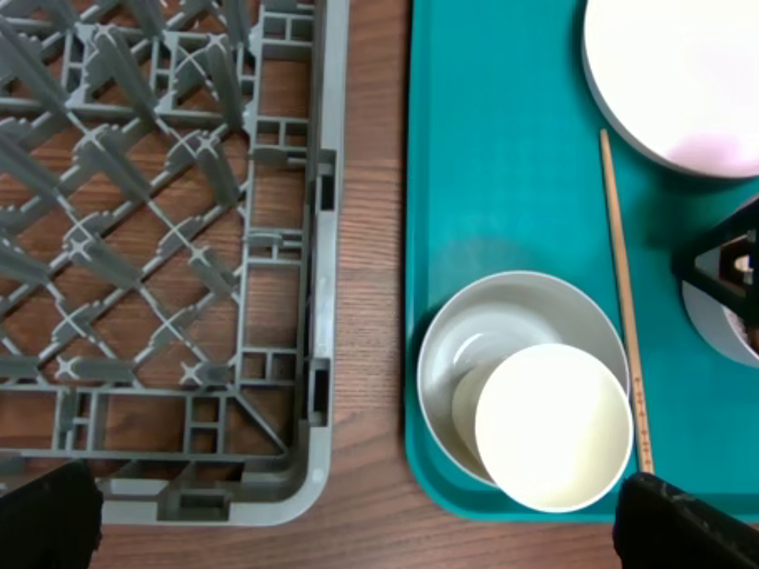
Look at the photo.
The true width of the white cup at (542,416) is 7.6 cm.
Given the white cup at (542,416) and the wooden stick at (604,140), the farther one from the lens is the wooden stick.
